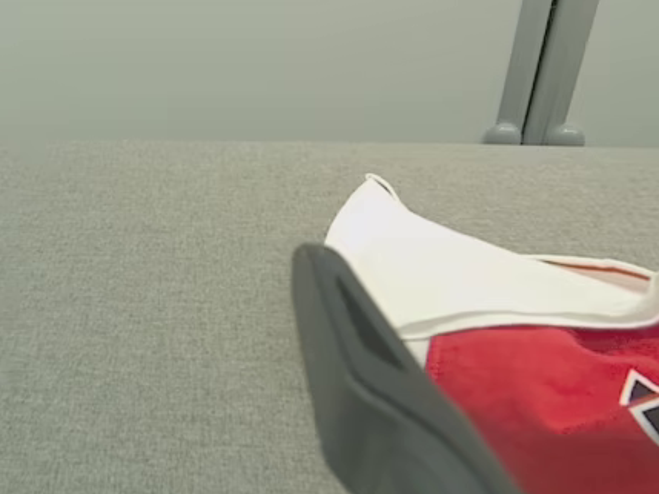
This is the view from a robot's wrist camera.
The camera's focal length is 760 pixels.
Can you tell how far the surface at 377,74 is from the camera in inches? Number only.
34.6
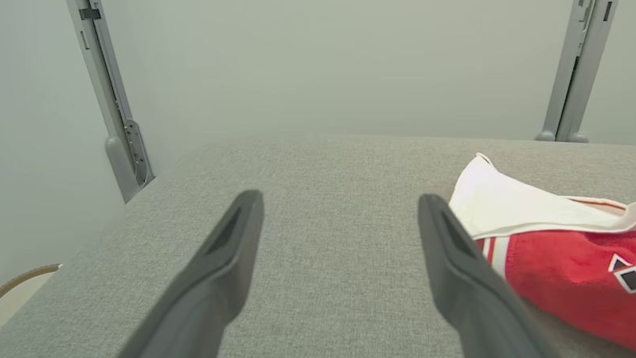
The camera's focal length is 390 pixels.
Can you tell how far the surface at 333,326 is from the camera in inches? Number only.
9.7
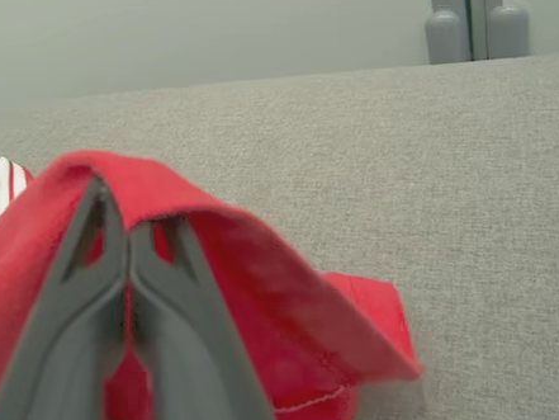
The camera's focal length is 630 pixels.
Can you tell how far the surface at 151,288 is from the camera in inches? Number only.
3.2
